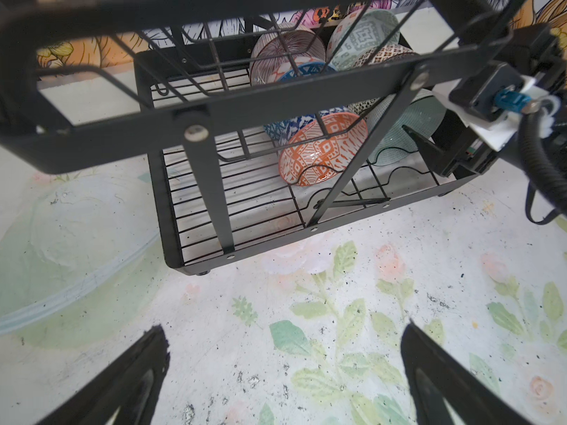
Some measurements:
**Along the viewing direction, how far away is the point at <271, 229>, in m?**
0.323 meters or so.

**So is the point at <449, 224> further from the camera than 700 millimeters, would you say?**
nope

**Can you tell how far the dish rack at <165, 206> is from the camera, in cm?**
27.3 centimeters.

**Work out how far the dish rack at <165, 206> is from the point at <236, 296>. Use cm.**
Straight line: 13.0 centimeters.

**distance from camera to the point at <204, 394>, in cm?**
I'd estimate 25.9 centimeters.

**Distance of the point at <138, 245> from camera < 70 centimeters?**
yep

